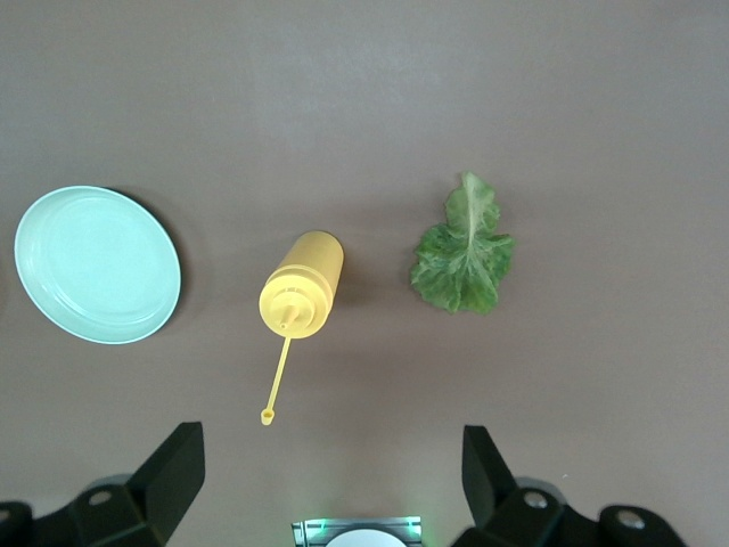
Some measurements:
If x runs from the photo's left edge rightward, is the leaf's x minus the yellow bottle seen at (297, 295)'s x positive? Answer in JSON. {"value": "yes"}
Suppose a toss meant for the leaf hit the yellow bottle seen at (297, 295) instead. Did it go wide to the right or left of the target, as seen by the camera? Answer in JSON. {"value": "left"}
